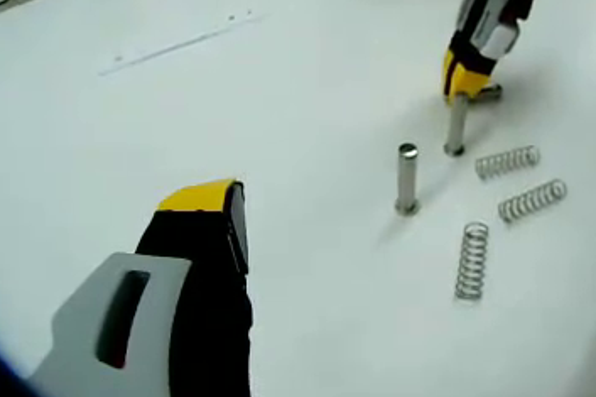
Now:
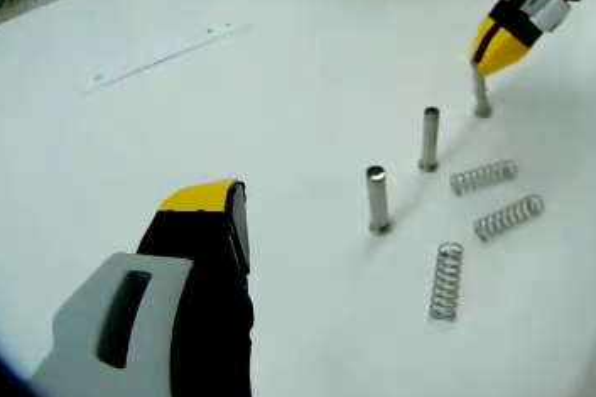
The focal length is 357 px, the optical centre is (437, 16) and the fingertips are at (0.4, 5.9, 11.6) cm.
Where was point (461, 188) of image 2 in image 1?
[485, 172]
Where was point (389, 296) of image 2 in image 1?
[413, 276]
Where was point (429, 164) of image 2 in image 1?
[455, 148]
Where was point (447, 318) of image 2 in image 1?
[472, 297]
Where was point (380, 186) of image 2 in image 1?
[411, 164]
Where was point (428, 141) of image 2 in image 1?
[455, 124]
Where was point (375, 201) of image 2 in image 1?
[404, 180]
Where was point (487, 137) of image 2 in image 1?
[509, 125]
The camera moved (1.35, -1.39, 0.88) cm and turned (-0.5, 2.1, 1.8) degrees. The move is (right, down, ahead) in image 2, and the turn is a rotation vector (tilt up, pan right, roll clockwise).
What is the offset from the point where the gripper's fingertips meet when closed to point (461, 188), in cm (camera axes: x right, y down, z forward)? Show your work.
Match in image 1: (485, 172)
Lens distortion: too large to triangulate
Estimated depth ~ 25.5 cm
Right of the camera ~ 1.9 cm
Down from the camera ~ 13.4 cm
Offset = (right, down, depth) - fingertips = (1.9, 13.4, 25.5) - (0.4, 5.9, 11.6) = (1.5, 7.5, 13.9) cm
Between the fingers? no
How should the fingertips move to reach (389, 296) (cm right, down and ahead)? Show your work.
Match in image 1: (413, 276)
Lens distortion: too large to triangulate
Estimated depth ~ 16.6 cm
Right of the camera ~ -2.9 cm
Down from the camera ~ 16.9 cm
Offset = (right, down, depth) - fingertips = (-2.9, 16.9, 16.6) - (0.4, 5.9, 11.6) = (-3.3, 11.0, 5.0) cm
Between the fingers? no
